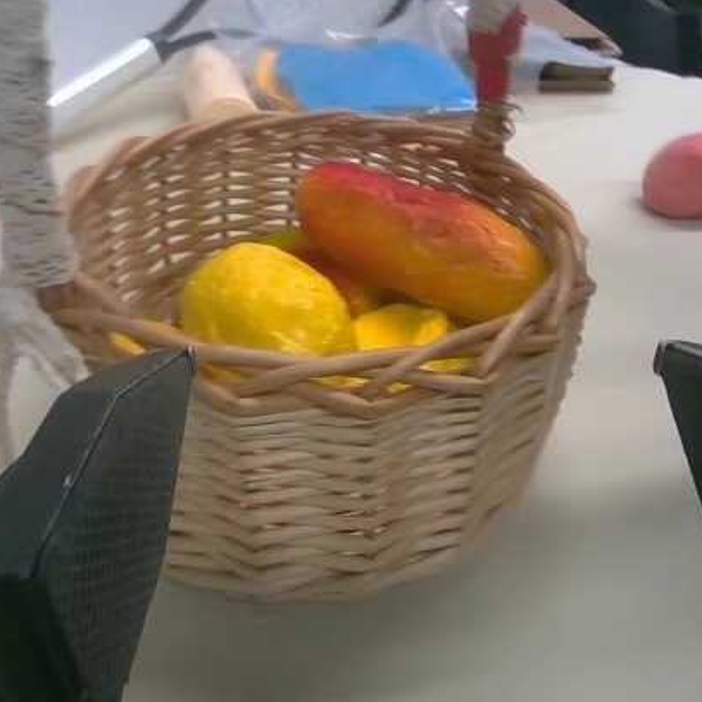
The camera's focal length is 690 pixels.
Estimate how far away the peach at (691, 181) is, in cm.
48.1
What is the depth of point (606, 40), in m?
0.765
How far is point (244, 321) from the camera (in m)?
0.226
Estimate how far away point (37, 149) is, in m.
0.175
